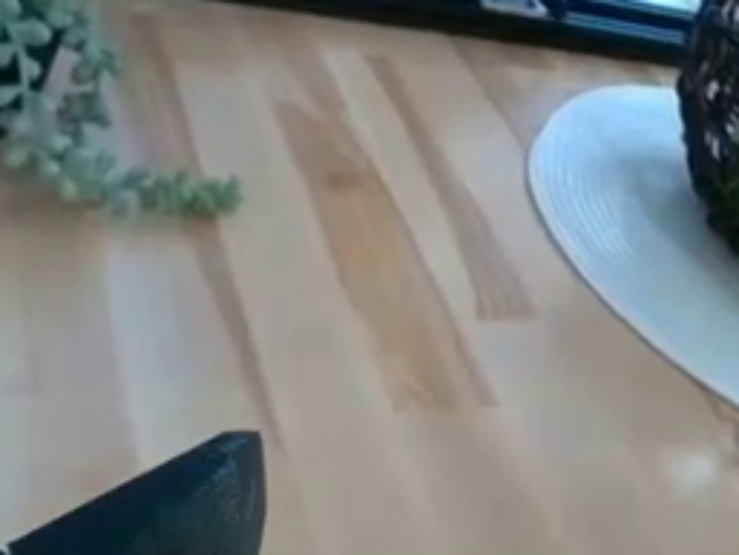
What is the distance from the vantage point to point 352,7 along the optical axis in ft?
1.953

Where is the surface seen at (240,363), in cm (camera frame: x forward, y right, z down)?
(34.5, -4.4, 3.1)

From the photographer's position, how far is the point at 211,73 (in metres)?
0.504

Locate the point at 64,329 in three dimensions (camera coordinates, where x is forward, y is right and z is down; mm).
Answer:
(340, -102, 18)

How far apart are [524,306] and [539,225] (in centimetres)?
6.7

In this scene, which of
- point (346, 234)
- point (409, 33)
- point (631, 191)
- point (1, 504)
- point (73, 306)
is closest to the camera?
point (1, 504)

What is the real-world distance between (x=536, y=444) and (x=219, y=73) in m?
0.270

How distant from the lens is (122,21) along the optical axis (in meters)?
0.525

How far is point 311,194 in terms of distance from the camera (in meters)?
0.441

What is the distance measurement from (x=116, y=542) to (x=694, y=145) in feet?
1.427

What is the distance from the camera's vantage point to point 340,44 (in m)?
0.568

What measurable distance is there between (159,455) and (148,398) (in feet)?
0.083

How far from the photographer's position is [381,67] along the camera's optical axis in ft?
1.834

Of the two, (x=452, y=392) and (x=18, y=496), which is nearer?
(x=18, y=496)

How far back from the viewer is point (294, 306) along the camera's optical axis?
376 millimetres

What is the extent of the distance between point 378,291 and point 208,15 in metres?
0.240

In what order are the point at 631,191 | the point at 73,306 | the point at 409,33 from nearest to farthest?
the point at 73,306 < the point at 631,191 < the point at 409,33

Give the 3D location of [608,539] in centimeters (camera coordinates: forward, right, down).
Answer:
(31.5, 8.3, 9.1)

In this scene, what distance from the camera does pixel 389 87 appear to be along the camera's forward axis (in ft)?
1.777

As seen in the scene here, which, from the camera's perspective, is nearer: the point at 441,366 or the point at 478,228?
the point at 441,366

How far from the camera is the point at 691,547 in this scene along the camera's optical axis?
318 mm

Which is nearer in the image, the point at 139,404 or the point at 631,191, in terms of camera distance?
the point at 139,404
